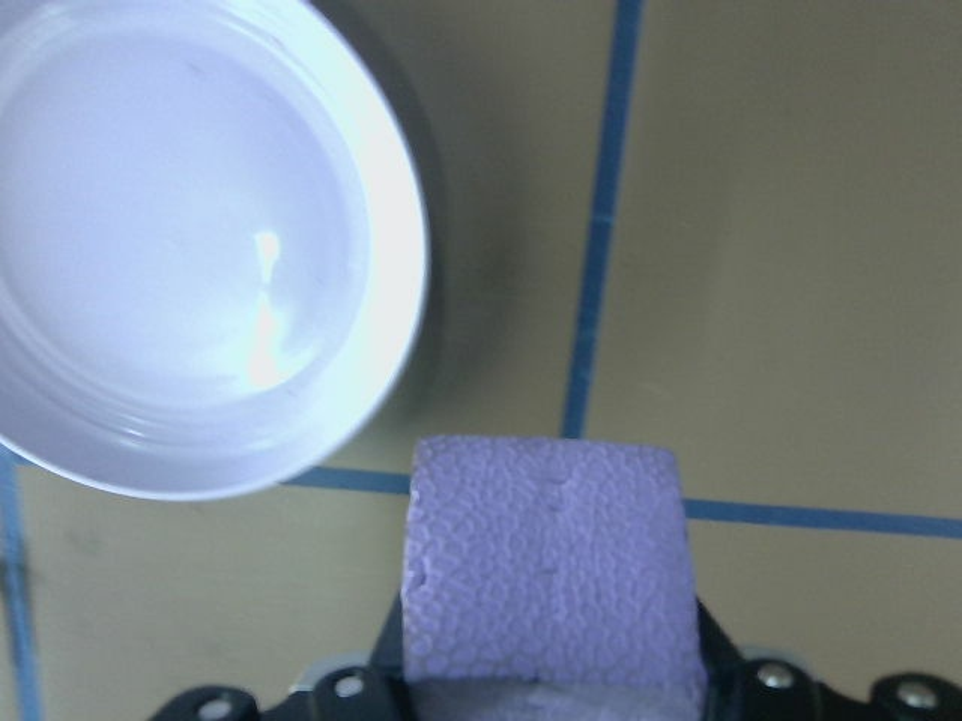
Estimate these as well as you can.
Question: What's the grasp width for the purple block, in cm?
Answer: 5.2

Question: How much distance separates the camera from the purple block, in cm?
Answer: 12.3

